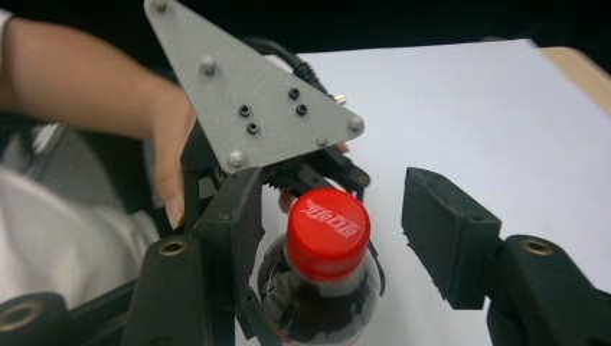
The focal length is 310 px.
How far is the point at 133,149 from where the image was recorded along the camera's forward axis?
0.452 m

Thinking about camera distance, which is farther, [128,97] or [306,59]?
[306,59]

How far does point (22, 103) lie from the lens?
0.975 ft

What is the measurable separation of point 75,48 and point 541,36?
1.302m

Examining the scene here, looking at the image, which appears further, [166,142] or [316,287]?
[166,142]

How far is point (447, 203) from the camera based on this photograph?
3.01 inches

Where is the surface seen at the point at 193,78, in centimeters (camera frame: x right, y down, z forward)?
(-4.2, -3.6, 11.8)

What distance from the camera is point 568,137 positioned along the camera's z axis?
393mm

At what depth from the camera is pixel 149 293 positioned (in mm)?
55

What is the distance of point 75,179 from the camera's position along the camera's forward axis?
1.086m

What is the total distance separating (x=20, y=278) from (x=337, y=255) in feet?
0.799

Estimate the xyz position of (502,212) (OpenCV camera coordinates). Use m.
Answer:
(0.207, 0.042, 0.327)

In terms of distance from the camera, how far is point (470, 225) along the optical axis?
0.069 metres

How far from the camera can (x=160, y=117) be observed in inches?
8.96

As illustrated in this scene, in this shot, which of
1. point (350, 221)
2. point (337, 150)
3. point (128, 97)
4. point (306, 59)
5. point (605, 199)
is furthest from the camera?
point (306, 59)

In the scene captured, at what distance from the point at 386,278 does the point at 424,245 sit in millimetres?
216

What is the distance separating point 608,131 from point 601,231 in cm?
16.7

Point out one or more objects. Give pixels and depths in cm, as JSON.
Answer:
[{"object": "red cap", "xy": [327, 232], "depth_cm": 11.4}]
